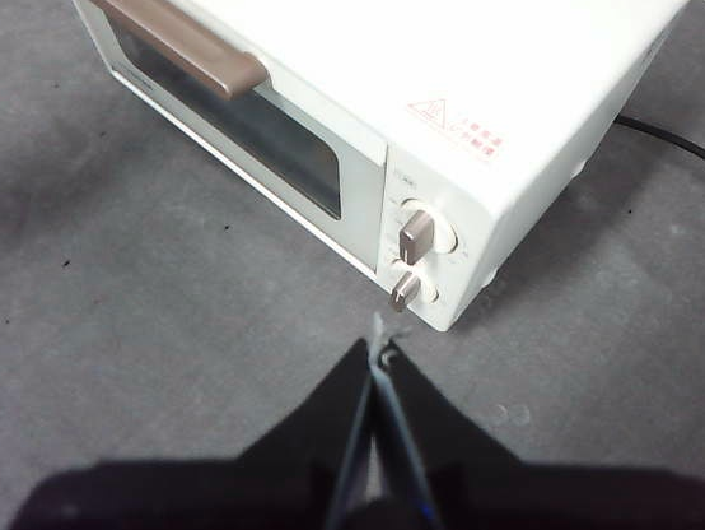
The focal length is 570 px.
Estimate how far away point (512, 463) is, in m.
0.079
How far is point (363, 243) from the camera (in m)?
0.387
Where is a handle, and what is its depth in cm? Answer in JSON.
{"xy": [229, 70], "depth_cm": 29.0}
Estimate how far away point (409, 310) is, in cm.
44.1
